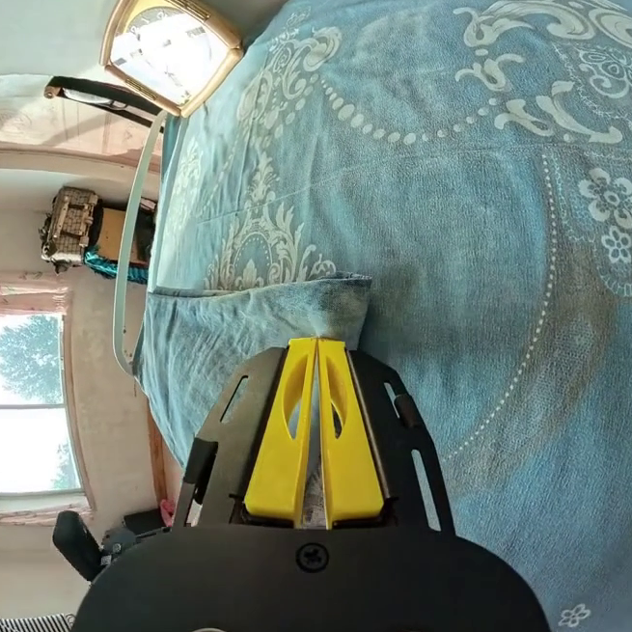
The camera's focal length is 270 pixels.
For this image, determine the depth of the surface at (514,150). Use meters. 0.141 m or so.
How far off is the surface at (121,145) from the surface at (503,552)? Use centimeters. Roughly 225.5 cm.
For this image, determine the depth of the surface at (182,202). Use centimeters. Depth: 65.9 cm.
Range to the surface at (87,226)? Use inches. Somewhere near 68.2 in.
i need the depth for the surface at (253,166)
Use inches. Roughly 15.4 in.
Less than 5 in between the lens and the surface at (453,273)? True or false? false
